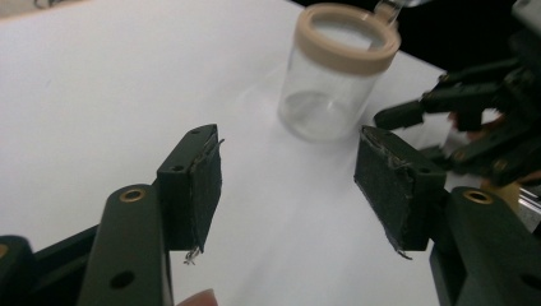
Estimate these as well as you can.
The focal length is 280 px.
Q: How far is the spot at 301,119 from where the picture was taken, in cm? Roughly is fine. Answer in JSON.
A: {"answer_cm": 25}
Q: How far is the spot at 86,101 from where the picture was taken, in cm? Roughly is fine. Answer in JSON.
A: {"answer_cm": 25}
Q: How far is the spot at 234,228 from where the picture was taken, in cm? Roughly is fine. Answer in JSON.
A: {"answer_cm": 19}
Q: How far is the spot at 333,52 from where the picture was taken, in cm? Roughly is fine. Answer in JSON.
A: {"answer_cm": 19}
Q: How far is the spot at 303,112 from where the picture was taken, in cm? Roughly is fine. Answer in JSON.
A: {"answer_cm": 24}
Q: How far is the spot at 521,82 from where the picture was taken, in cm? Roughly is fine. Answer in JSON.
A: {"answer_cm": 20}
